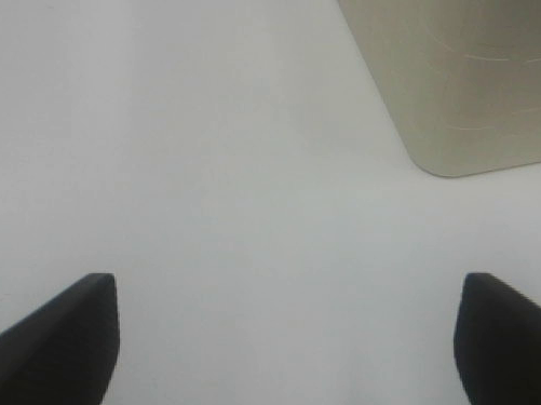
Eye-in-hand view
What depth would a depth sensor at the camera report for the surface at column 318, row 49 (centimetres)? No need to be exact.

It's roughly 55 centimetres from the lens.

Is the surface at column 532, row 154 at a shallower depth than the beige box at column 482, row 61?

no

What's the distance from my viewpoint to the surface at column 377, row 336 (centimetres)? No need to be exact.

The surface at column 377, row 336 sits about 37 centimetres away.

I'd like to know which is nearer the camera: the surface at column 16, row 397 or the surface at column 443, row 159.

That's the surface at column 16, row 397.

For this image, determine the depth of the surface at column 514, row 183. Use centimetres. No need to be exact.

Its depth is about 44 centimetres.

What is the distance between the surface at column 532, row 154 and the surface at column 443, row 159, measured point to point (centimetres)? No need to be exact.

~8 centimetres

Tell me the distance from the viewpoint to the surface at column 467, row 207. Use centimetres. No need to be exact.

Somewhere near 43 centimetres.

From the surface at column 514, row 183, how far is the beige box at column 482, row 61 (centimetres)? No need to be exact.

About 15 centimetres, straight-line.

